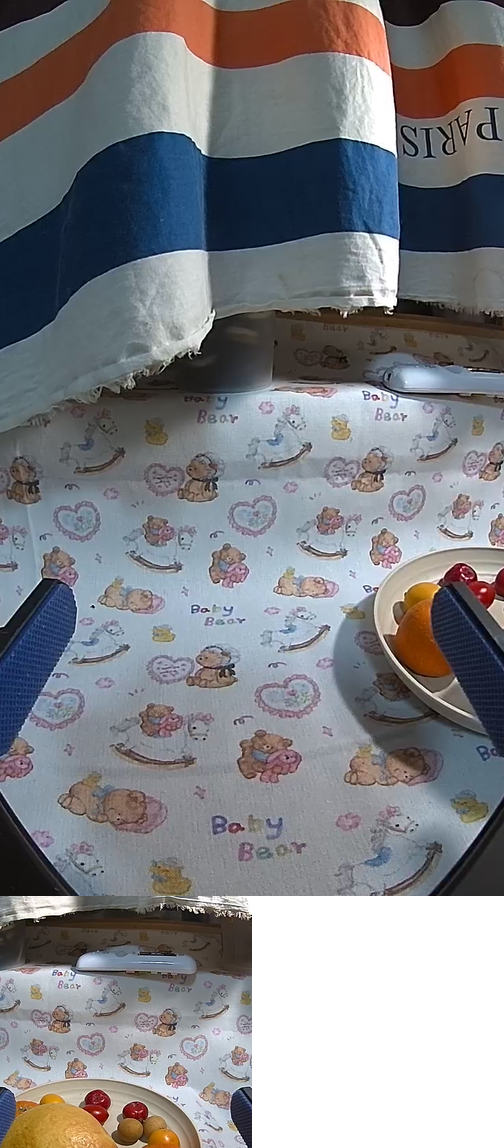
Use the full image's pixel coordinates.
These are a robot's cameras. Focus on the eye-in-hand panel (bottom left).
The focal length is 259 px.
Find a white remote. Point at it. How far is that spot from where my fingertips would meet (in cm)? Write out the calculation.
Where the fingertips would meet: pixel (126, 1084), depth ≈ 12.9 cm
White remote: pixel (137, 960), depth ≈ 28.6 cm
Ahead = object depth − fingertip depth = 28.6 − 12.9 = 15.7 cm
Right of the fingertips ≈ 1.4 cm
Down from the fingertips ≈ -9.6 cm
Total distance = √(ahead² + right² + down²) = √(15.7² + 1.4² + (-9.6)²) = 18.5 cm
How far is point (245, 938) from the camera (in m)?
0.30
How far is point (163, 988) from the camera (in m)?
0.30
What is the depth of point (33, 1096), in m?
0.26
